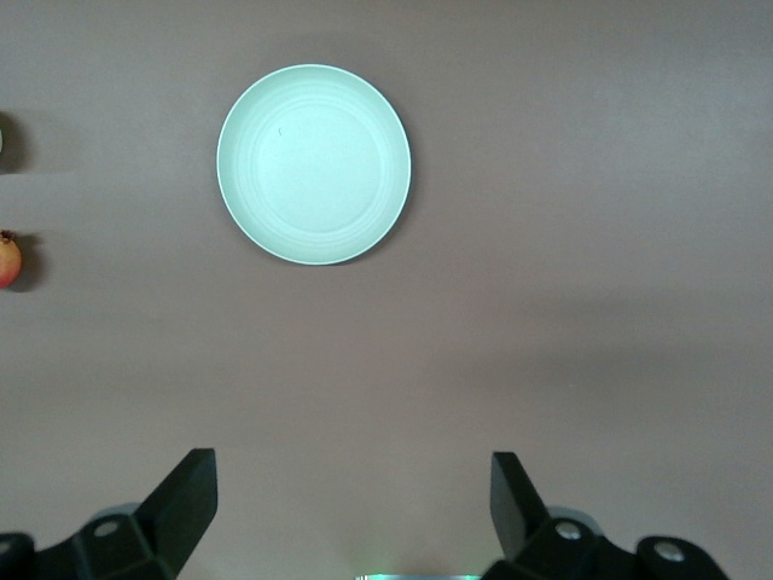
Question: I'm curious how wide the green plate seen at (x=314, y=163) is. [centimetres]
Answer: 22.8 centimetres

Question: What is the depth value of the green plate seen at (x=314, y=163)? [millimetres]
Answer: 561 millimetres

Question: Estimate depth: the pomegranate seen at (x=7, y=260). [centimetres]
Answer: 55.8 centimetres

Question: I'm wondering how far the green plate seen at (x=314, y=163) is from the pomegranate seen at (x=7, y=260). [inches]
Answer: 15.3 inches

